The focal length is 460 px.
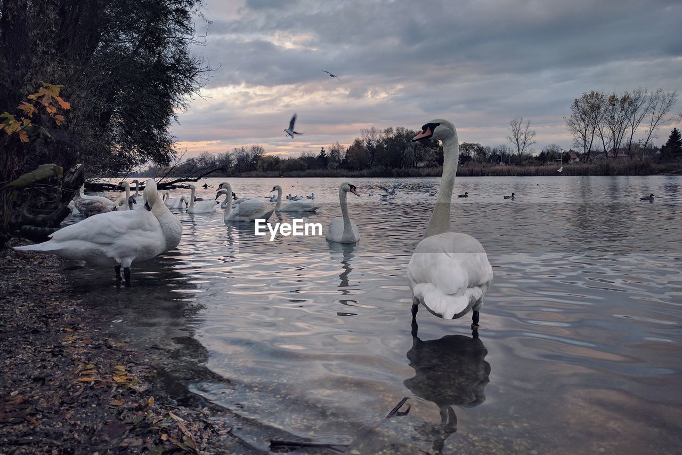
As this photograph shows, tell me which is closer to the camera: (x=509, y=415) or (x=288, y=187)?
(x=509, y=415)

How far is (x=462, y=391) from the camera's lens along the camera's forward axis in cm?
364

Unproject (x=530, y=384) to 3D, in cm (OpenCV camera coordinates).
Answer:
(156, 129, 378)

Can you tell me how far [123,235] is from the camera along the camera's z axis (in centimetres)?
673

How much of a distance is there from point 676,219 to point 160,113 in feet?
61.2

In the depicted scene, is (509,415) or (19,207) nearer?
(509,415)

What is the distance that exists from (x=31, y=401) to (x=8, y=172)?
4.88m

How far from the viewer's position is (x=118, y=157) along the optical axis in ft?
53.5

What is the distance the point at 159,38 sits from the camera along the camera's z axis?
17703mm

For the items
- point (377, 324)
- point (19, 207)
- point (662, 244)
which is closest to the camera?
point (377, 324)

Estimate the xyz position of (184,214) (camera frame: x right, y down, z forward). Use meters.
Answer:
(-7.82, -0.64, 22.88)

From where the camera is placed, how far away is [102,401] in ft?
10.7

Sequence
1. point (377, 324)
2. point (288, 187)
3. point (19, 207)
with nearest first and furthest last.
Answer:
point (377, 324) < point (19, 207) < point (288, 187)

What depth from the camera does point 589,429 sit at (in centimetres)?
310

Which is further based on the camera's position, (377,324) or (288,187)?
(288,187)

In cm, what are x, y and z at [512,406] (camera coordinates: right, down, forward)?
(127, 132, 338)

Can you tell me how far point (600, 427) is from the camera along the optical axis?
3.12 metres

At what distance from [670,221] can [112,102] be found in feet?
62.3

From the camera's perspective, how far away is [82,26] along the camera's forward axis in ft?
47.8

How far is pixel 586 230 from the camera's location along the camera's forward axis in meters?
12.9

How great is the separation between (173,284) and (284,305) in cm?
232

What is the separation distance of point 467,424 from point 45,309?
5076 mm

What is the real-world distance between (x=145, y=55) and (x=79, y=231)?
13.0 m
